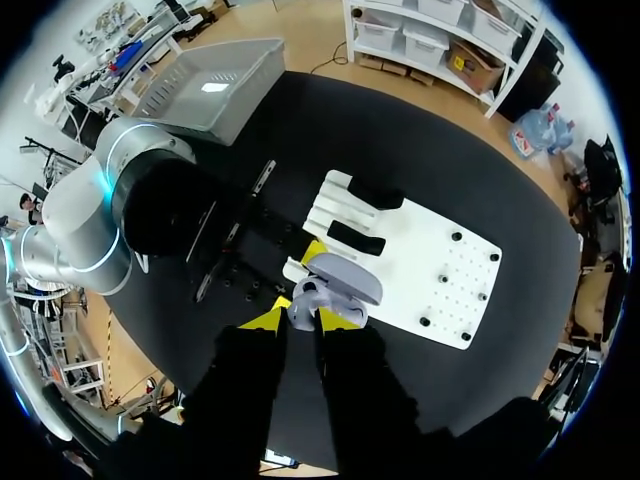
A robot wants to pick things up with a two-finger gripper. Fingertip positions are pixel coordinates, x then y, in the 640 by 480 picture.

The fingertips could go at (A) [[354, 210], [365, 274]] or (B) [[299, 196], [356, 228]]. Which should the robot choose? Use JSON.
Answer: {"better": "A", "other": "finger_hits_object"}

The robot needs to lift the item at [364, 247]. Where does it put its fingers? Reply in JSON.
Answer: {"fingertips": [[347, 256], [361, 224]]}

